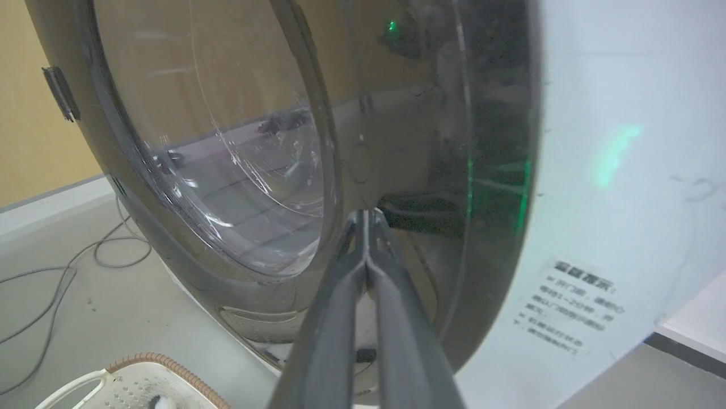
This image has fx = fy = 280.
How far is point (x=73, y=331) from point (x=56, y=261)?
(A) 252 mm
(B) 413 mm
(C) 153 mm
(D) 94 mm
Answer: A
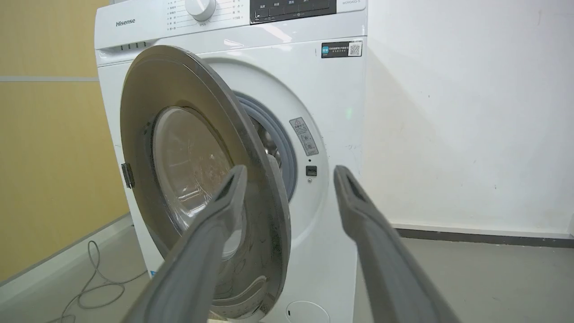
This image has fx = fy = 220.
How far is point (x=219, y=225) from point (x=221, y=29)?
(A) 138 mm
(B) 204 mm
(C) 302 mm
(D) 446 mm
Answer: D
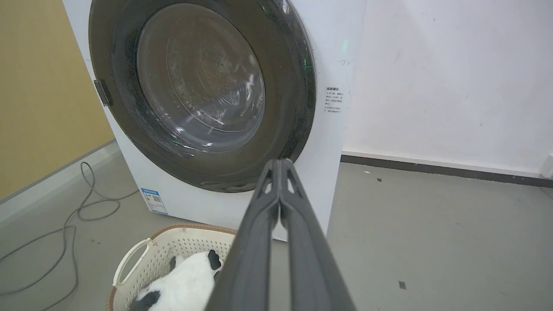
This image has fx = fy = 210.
How far is point (x=414, y=58) from point (x=149, y=156)?
(A) 1956 mm
(B) 899 mm
(C) 2885 mm
(D) 1326 mm
Answer: B
